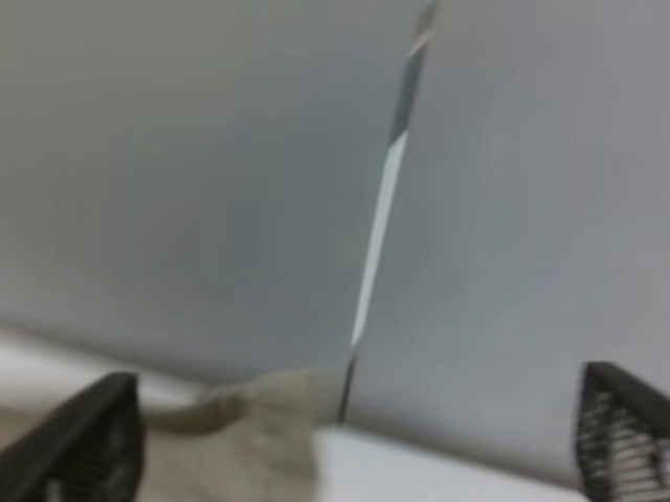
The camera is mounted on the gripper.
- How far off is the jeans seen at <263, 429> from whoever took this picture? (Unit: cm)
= 37.3
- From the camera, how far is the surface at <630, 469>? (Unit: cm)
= 10.4
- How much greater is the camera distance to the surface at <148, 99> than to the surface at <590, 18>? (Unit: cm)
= 4.8
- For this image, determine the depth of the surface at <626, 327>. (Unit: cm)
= 29.9
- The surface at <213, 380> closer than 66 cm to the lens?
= Yes
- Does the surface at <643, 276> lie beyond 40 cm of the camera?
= No
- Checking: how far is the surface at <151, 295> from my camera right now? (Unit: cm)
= 33.9
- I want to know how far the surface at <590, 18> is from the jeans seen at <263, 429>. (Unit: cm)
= 27.1
